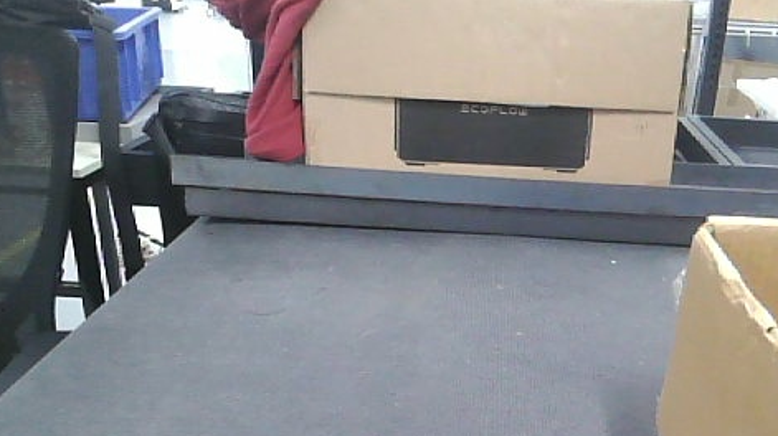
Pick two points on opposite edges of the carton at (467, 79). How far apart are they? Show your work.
Physical size ≈ 45.0 cm
Opposite edges: (302, 69), (680, 92)
Size in pixels = √((680 - 302)² + (92 - 69)²) = 379 px
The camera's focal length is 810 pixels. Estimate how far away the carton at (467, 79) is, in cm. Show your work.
Depth = focal length × physical size / size in pixels = 810 × 45.0 / 379 = 96.2 cm
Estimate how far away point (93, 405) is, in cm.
64.9
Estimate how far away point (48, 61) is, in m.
1.064
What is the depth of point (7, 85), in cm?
107.2
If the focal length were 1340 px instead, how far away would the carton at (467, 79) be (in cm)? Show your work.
Depth = focal length × physical size / size in pixels = 1340 × 45.0 / 379 = 159.1 cm
